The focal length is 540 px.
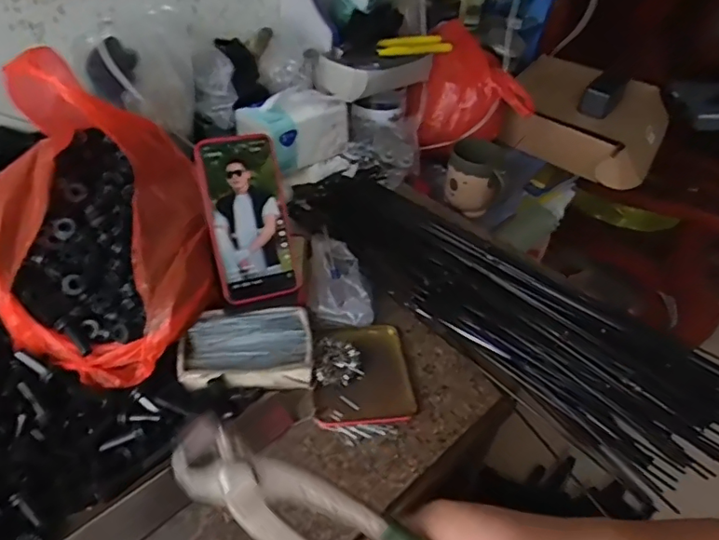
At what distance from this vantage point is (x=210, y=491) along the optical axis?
0.200m

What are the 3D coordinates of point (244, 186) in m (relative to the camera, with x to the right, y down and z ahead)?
(-0.116, -0.084, 0.545)

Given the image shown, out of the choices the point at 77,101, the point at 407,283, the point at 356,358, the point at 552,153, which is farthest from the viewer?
the point at 552,153

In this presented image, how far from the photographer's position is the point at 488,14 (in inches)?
48.35

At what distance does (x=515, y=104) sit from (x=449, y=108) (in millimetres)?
113

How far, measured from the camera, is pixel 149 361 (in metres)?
0.493

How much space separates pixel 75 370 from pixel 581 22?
57.99 inches

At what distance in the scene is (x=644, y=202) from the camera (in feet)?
4.097

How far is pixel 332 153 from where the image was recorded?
0.837m

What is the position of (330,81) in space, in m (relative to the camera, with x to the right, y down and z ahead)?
(-0.046, -0.297, 0.851)

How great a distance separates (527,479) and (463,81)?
982mm

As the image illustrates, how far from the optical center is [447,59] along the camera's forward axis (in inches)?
36.41

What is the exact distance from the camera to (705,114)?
5.207ft

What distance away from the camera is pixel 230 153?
0.540 m

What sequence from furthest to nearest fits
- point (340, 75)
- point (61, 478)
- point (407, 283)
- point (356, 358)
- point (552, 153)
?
point (552, 153)
point (340, 75)
point (407, 283)
point (356, 358)
point (61, 478)

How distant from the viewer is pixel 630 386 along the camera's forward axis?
1.712ft

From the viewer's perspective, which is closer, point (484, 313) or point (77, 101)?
point (77, 101)

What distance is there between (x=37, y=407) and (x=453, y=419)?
0.376 metres

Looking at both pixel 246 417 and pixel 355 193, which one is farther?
pixel 355 193

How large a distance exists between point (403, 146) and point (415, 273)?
30.2 cm

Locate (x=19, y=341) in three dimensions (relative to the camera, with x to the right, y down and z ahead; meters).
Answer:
(-0.300, 0.063, 0.476)

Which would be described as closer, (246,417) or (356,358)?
(246,417)

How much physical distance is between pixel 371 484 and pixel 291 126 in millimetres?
497
